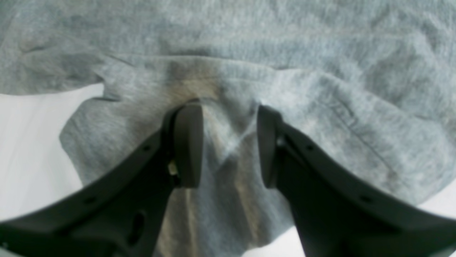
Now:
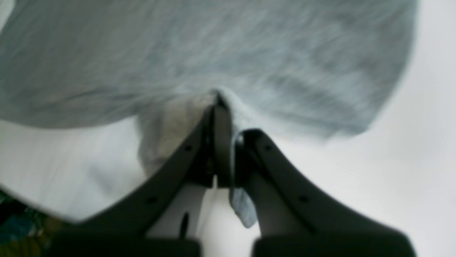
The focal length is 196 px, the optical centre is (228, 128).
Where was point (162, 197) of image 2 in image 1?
on the gripper
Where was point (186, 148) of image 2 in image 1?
on the gripper
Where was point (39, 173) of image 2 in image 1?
out of view
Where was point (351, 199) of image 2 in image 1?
out of view
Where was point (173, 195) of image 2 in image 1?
on the gripper
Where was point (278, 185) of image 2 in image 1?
on the gripper
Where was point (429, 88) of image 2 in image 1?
out of view
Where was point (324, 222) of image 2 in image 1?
on the gripper
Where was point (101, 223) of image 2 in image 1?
on the gripper
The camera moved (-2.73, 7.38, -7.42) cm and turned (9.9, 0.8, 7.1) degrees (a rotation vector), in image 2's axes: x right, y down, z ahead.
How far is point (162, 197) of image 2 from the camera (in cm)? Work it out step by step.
Same point in image 1: it moves with the camera, so can't triangulate
Estimated depth ≈ 5.9 cm
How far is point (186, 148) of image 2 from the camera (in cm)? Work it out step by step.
Same point in image 1: it moves with the camera, so can't triangulate
Estimated depth ≈ 8.6 cm
